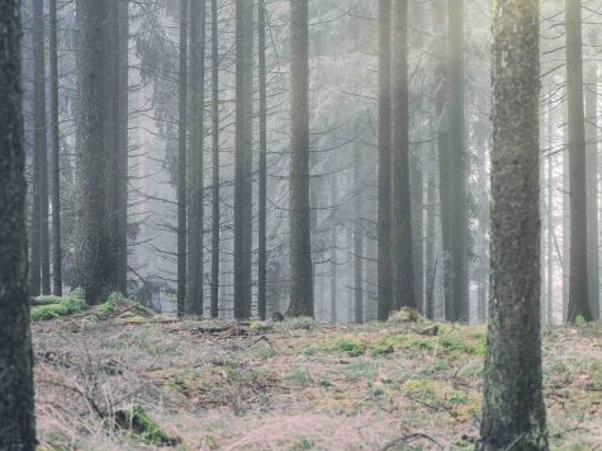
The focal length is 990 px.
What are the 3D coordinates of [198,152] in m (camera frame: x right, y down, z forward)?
(-2.44, -1.72, 23.51)

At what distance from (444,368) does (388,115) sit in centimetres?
944

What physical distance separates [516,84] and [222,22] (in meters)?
25.4

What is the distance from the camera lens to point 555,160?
55.2m

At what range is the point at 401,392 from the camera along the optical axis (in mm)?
8093

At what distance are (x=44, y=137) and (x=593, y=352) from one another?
1590 cm

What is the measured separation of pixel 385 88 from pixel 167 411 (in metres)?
11.6

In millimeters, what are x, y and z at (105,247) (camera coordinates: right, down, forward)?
(-3003, 339, 15119)

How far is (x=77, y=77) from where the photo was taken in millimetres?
15326

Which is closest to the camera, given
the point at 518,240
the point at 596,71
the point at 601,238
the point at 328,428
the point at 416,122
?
the point at 518,240

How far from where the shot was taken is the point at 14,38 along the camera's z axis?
3941mm

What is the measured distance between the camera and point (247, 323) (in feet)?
45.3

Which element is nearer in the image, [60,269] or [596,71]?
[60,269]

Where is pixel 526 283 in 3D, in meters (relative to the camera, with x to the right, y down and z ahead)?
(1.21, 0.31, 5.48)

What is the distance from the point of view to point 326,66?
2686 cm

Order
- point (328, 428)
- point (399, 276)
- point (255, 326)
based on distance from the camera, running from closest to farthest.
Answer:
point (328, 428)
point (255, 326)
point (399, 276)

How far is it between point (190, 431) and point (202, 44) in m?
19.5

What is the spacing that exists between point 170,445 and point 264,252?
1697 cm

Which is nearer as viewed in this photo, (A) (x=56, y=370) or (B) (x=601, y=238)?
(A) (x=56, y=370)

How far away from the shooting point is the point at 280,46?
34.2 metres

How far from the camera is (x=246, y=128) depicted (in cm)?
2183

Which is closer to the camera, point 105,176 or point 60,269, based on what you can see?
point 105,176

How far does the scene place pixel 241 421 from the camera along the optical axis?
6.90 m
